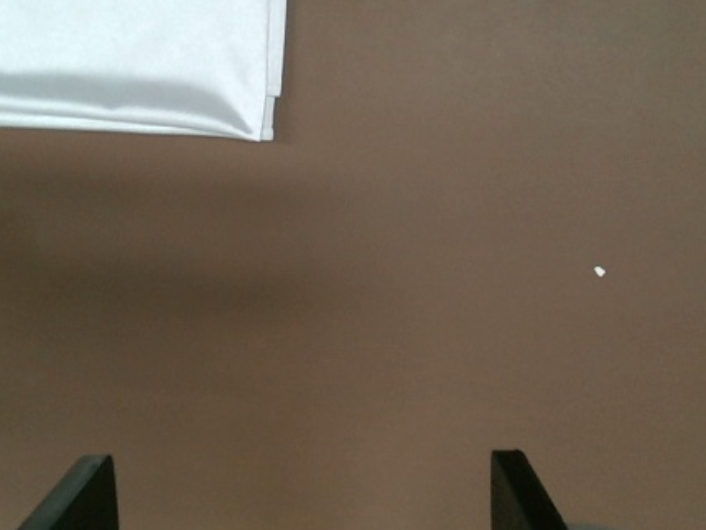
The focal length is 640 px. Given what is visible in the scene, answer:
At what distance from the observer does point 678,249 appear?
57.0cm

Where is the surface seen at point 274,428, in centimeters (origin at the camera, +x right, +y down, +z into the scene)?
(-7.6, 15.7, 61.9)

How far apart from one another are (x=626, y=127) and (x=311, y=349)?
13.50 inches

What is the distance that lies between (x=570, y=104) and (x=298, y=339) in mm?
320

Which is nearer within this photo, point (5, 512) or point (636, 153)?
point (636, 153)

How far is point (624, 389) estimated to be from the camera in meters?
0.60

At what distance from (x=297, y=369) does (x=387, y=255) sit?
13.8 cm

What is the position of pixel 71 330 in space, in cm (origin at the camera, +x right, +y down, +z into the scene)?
(-26.5, 6.1, 60.0)

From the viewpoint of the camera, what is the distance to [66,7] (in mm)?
525

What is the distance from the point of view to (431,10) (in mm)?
526

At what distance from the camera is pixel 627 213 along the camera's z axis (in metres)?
0.56

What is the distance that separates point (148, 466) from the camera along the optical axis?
0.63 meters

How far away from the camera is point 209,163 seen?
559 mm

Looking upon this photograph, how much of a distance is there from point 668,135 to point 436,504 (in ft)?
1.33

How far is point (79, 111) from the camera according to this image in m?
0.54

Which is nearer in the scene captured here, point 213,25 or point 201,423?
point 213,25

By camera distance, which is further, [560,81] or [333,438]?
[333,438]

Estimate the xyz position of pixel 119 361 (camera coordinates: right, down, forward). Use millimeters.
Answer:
(-222, 91, 606)

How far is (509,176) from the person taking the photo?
1.831ft

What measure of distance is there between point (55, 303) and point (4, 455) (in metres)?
0.17

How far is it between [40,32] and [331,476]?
484 millimetres
